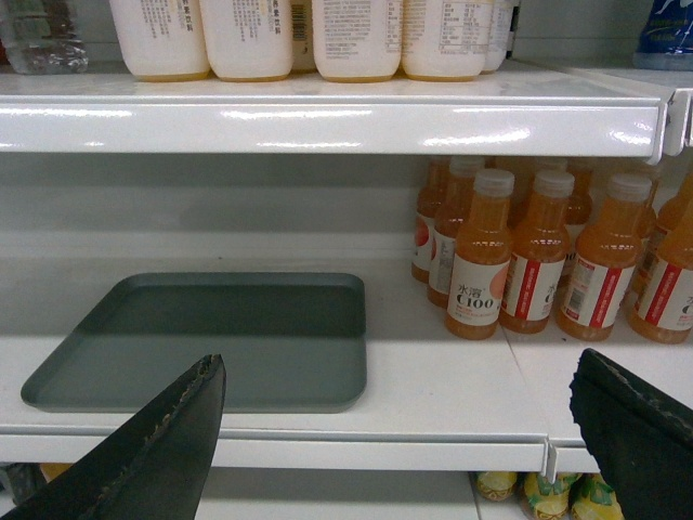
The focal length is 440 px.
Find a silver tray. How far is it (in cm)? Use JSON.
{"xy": [218, 337], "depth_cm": 52.7}
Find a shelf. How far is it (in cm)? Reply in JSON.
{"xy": [455, 379], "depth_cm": 46.5}
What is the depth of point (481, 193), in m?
0.454
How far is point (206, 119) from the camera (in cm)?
24.9
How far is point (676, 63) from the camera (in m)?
0.398
